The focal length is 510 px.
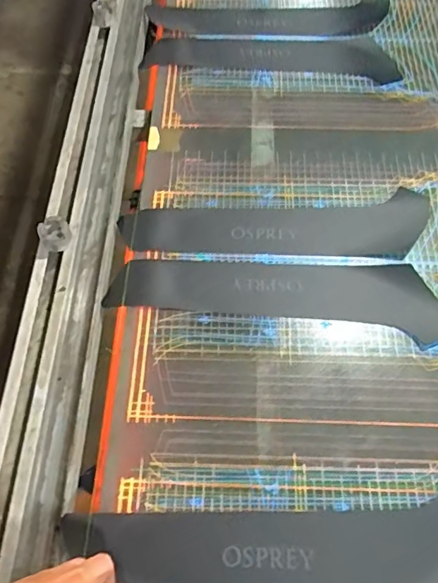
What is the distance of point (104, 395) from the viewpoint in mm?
613

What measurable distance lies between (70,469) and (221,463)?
0.554 feet

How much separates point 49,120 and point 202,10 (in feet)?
2.853

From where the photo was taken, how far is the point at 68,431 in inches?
23.25

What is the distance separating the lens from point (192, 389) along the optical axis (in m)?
0.611

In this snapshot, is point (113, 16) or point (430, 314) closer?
point (430, 314)

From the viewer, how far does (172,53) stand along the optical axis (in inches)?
36.28

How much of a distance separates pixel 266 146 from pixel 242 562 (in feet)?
1.864

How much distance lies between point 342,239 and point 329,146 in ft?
0.578

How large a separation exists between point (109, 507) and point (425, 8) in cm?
101.2

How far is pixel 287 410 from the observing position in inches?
23.51

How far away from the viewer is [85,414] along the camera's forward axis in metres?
0.601

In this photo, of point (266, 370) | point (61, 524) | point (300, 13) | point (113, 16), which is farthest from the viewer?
point (300, 13)

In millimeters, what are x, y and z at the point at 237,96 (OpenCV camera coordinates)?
(30, -323, 838)

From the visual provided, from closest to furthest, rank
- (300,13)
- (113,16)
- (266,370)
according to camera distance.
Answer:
(266,370)
(113,16)
(300,13)

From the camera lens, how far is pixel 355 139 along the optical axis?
795 mm

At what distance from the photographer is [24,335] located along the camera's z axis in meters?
0.612

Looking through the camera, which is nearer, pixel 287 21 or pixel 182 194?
pixel 182 194

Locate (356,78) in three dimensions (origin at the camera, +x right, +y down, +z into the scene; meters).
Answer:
(0.236, -0.365, 0.864)

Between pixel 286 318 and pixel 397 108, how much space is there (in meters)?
0.437

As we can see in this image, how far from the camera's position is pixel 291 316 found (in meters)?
0.659

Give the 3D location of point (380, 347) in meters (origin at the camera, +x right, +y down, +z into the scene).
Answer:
(0.200, 0.070, 0.632)
